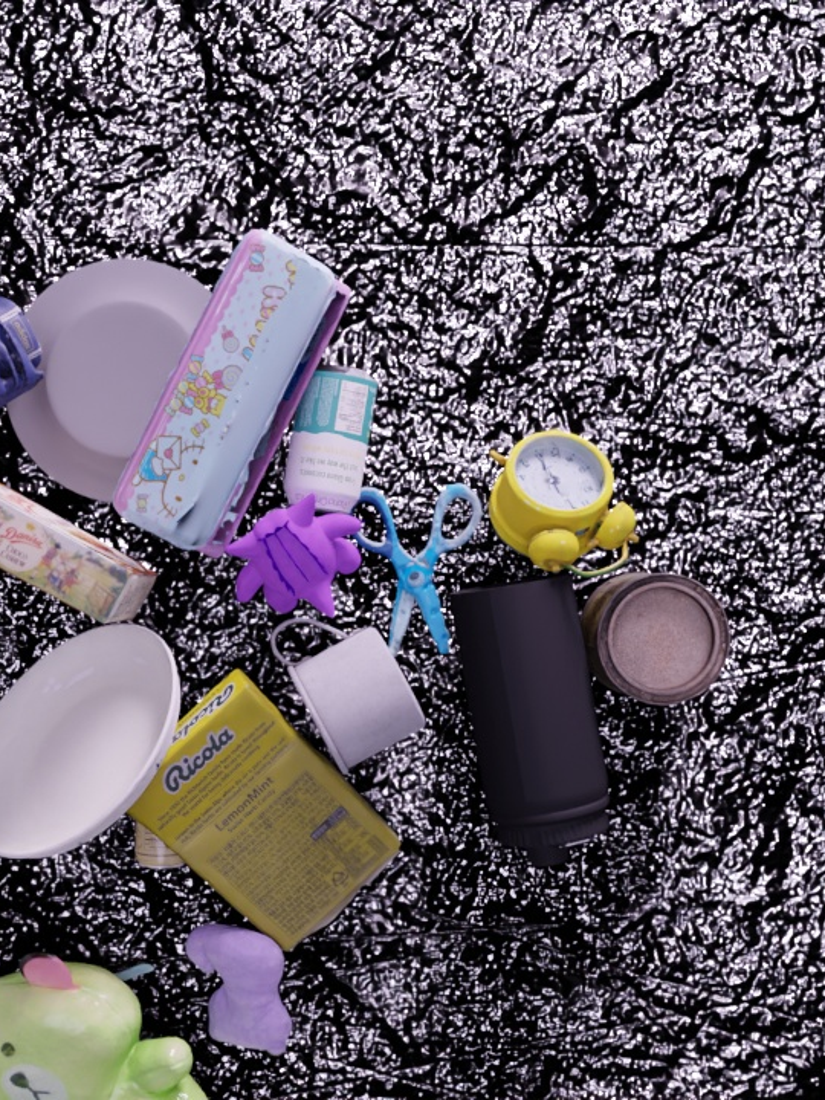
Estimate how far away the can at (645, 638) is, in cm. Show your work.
Opposite edges: (582, 633), (728, 633)
Actual size across the view ≈ 10.2 cm
Apparent size = 728 - 582 = 146 px
Focal length ≈ 1400 px
Distance from the camera = focal length × actual size / apparent size = 1400 × 10.2 / 146 = 97.8 cm
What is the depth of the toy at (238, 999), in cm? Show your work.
Opposite edges: (238, 927), (239, 1048)
Actual size across the view ≈ 8.6 cm
Apparent size = √((239 - 238)² + (1048 - 927)²) = 121 px
Distance from the camera = focal length × actual size / apparent size = 1400 × 8.6 / 121 = 99.5 cm
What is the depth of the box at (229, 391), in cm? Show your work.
Opposite edges: (304, 252), (163, 540)
Actual size across the view ≈ 22.1 cm
Apparent size = √((304 - 163)² + (540 - 252)²) = 321 px
Distance from the camera = focal length × actual size / apparent size = 1400 × 22.1 / 321 = 96.4 cm
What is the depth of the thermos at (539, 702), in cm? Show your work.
Opposite edges: (509, 583), (559, 862)
Actual size across the view ≈ 19.7 cm
Apparent size = √((559 - 509)² + (862 - 583)²) = 283 px
Distance from the camera = focal length × actual size / apparent size = 1400 × 19.7 / 283 = 97.5 cm
